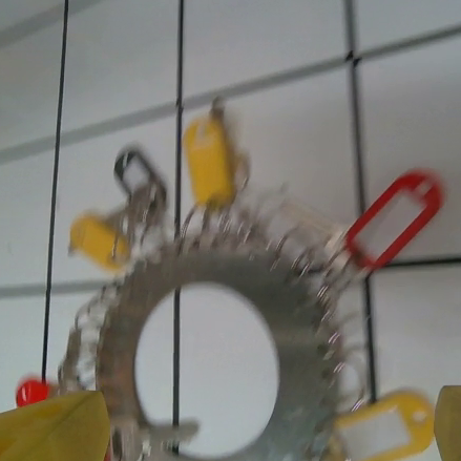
- What's the approach-axis offset to the yellow tag at [91, 236] from the fingertips?
- 15.9 centimetres
- Sideways, where's the yellow tag at [91, 236] compared to the fingertips?
- 10.4 centimetres to the left
